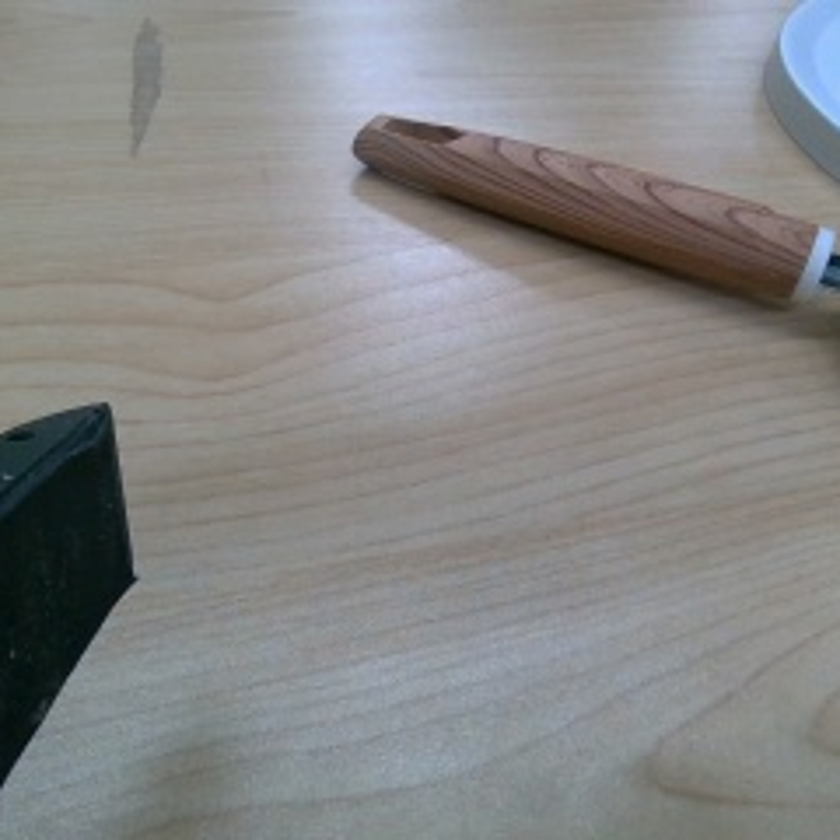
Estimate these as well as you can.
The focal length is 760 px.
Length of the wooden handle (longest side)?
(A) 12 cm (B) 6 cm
(A)
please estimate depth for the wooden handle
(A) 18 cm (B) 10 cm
(A)
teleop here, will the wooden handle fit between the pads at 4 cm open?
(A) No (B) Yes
(B)
